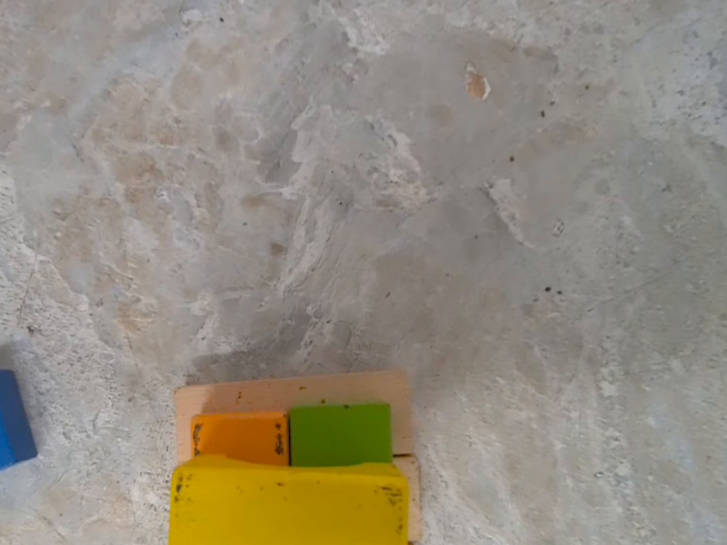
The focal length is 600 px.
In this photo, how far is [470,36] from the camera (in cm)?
22.4

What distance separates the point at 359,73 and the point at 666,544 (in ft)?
0.60

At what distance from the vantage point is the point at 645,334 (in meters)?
0.21

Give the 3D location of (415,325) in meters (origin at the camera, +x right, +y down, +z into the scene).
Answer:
(0.016, 0.018, 0.207)

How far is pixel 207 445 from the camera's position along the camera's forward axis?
168 mm

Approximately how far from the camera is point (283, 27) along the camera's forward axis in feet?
0.72

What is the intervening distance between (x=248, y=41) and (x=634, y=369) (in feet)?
0.56

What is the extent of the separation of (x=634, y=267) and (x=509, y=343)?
0.05m

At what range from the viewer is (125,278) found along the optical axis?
20.2cm

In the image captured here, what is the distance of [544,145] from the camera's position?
0.22 m

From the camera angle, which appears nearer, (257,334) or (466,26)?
(257,334)

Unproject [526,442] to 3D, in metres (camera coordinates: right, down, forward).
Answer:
(0.053, 0.055, 0.203)

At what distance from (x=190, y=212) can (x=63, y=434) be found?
8.4 centimetres

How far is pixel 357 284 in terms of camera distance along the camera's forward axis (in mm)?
208

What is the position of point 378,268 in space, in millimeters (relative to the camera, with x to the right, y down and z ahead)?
(3, 0, 209)

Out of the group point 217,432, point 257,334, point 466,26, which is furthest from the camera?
point 466,26

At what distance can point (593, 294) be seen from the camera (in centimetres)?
21.3

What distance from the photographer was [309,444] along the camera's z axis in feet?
0.55

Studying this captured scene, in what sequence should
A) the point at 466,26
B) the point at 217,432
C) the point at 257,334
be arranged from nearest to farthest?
the point at 217,432
the point at 257,334
the point at 466,26

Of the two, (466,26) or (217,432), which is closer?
(217,432)

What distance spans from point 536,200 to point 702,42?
7.7 centimetres
